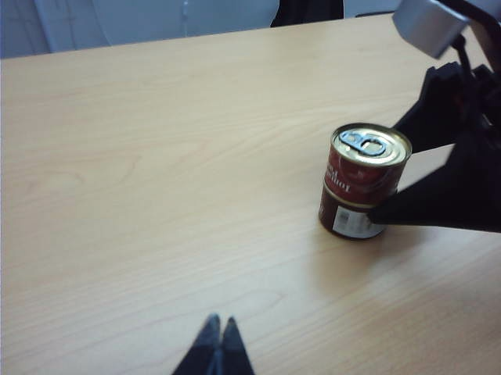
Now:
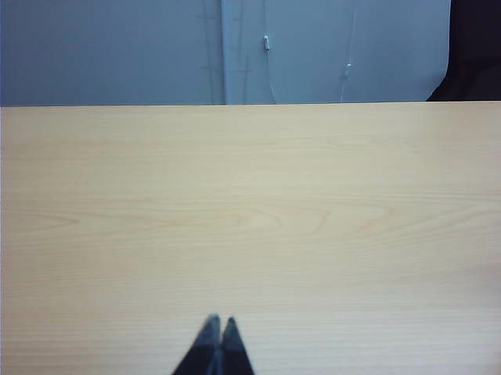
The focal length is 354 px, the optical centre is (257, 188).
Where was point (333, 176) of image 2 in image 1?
[148, 118]
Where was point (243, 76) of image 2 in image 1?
[66, 24]
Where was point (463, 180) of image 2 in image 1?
[273, 102]
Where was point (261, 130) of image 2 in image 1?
[65, 80]
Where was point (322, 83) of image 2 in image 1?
[161, 25]
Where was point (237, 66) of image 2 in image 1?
[56, 12]
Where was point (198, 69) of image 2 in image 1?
[7, 22]
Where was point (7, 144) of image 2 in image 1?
out of view
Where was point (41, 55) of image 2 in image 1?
out of view
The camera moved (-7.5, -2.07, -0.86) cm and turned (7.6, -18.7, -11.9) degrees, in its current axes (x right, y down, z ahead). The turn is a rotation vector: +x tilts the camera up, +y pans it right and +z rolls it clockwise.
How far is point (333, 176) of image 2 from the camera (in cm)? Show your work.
Match in image 1: (148, 118)
Lens distortion: small
With the camera's turn undone = (148, 118) rotated by (-7.6, 18.7, 11.9) degrees = (278, 160)
Disparity in x = 278 - 333 = -55 px
Pixels from centre = 278 - 257 = 21 px
Depth = (focal length * move right - pixels from centre * move ahead) / disparity = (354 * (-7.5) - 21 * (-0.86)) / (-55) = (-2655 - (-18.06)) / (-55) = -2636.94 / (-55) = 47.9 cm
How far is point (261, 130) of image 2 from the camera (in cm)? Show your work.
Match in image 1: (65, 80)
Lens distortion: small
With the camera's turn undone = (65, 80) rotated by (-7.6, 18.7, 11.9) degrees = (217, 117)
Disparity in x = 217 - 261 = -44 px
Pixels from centre = 217 - 257 = -40 px
Depth = (focal length * move right - pixels from centre * move ahead) / disparity = (354 * (-7.5) - (-40) * (-0.86)) / (-44) = (-2655 - 34.4) / (-44) = -2689.4 / (-44) = 61.1 cm
